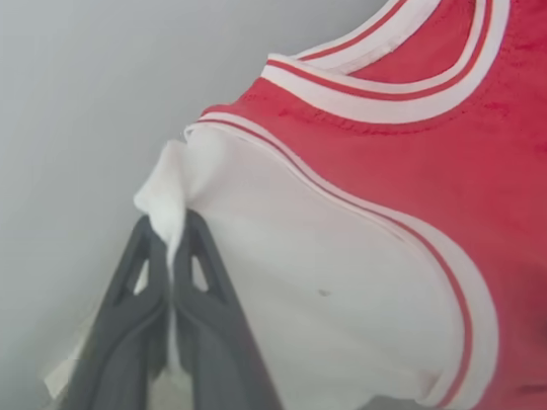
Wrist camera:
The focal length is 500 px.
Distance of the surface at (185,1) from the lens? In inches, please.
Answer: Its depth is about 17.8 in.
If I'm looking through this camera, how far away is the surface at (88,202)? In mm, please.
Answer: Estimated at 520 mm.
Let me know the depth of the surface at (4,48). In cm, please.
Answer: About 37.6 cm.
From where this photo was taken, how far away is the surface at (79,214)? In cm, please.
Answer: About 52.2 cm.
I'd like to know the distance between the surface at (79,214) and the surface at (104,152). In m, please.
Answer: Somewhere around 0.080 m.
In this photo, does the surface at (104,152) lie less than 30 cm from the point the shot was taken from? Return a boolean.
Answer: False
